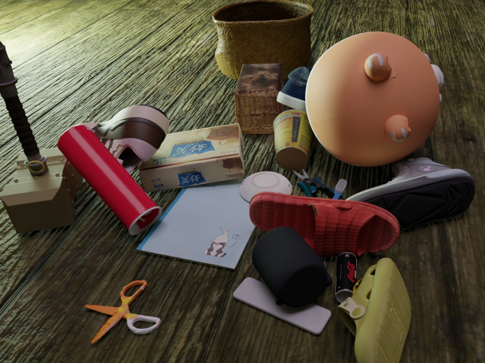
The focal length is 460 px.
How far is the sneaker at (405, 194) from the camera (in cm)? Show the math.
Edge pixels: (347, 200), (466, 171)
Actual size across the line of sight ≈ 22.5 cm
Size in pixels = sqrt((466 - 347)^2 + (200 - 171)^2) = 122 px
Depth = focal length * actual size / size in pixels = 460 * 22.5 / 122 = 84.8 cm
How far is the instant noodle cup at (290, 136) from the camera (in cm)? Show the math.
Edge pixels: (293, 109), (297, 171)
Actual size across the line of sight ≈ 13.3 cm
Size in pixels = sqrt((297 - 293)^2 + (171 - 109)^2) = 62 px
Depth = focal length * actual size / size in pixels = 460 * 13.3 / 62 = 98.7 cm
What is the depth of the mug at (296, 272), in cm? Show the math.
Edge pixels: (268, 230), (312, 302)
Actual size across the line of sight ≈ 12.6 cm
Size in pixels = sqrt((312 - 268)^2 + (302 - 230)^2) = 84 px
Depth = focal length * actual size / size in pixels = 460 * 12.6 / 84 = 69.0 cm
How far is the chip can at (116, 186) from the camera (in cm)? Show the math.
Edge pixels: (67, 129), (149, 226)
Actual size across the line of sight ≈ 23.0 cm
Size in pixels = sqrt((149 - 67)^2 + (226 - 129)^2) = 127 px
Depth = focal length * actual size / size in pixels = 460 * 23.0 / 127 = 83.3 cm
